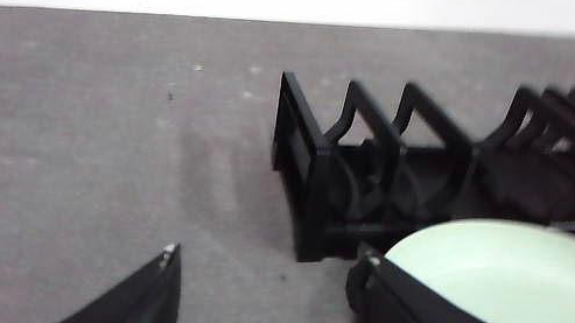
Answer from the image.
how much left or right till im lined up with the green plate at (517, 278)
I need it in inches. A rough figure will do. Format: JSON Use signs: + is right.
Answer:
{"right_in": 6}
